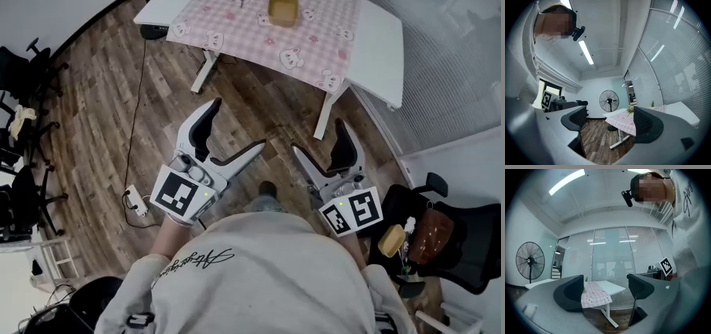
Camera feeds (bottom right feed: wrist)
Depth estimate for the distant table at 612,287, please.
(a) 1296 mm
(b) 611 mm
(b)

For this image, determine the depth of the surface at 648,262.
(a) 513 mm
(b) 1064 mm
(b)

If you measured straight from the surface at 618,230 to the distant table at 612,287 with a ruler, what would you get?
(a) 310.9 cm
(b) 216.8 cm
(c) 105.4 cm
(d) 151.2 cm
(d)

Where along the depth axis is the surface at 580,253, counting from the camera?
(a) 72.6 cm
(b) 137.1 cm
(b)

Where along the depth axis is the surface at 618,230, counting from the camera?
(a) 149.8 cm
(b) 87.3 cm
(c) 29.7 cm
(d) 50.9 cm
(a)

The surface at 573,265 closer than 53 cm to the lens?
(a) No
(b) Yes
(a)

